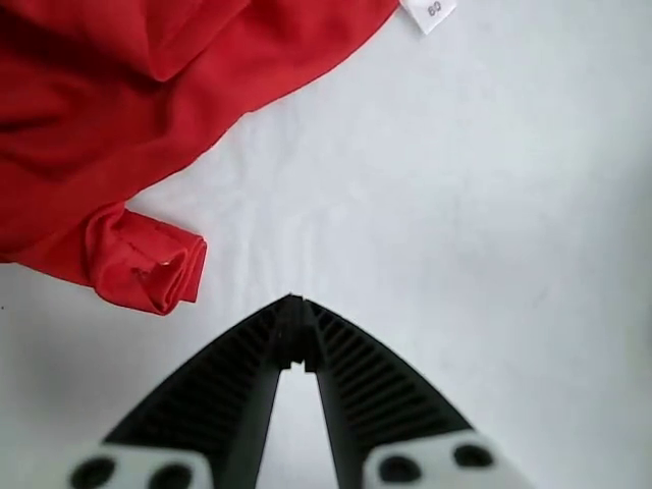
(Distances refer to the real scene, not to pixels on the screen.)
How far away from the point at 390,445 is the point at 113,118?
13.6cm

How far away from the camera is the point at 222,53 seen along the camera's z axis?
14.8 centimetres

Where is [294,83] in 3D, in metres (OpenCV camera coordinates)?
(-0.011, -0.055, 0.155)

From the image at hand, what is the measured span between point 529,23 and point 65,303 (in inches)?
8.26

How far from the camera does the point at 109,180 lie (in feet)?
0.494

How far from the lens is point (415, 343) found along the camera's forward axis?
20.7 cm

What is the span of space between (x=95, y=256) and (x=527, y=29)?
0.167m

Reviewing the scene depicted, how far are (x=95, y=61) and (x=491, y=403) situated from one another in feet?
0.711

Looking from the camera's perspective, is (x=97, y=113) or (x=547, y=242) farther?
(x=547, y=242)

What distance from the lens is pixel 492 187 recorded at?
17.8cm

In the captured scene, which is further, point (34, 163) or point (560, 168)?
point (560, 168)

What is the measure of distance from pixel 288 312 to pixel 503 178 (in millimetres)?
103

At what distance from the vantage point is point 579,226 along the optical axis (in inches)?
7.24

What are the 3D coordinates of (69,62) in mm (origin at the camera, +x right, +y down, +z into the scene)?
(-85, -61, 152)

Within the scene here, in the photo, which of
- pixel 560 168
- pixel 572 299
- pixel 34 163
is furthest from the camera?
pixel 572 299

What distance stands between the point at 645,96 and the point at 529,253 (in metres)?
0.069

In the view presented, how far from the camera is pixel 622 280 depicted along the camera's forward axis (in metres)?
0.194

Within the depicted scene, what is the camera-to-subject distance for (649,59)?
0.521 ft

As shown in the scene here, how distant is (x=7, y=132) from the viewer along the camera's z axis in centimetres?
15.5

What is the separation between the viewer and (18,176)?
15.2 cm

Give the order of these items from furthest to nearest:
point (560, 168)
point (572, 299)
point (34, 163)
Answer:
point (572, 299) → point (560, 168) → point (34, 163)

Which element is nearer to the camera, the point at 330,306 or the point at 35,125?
the point at 35,125

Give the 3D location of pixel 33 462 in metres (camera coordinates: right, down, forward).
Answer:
(-0.153, 0.112, 0.239)
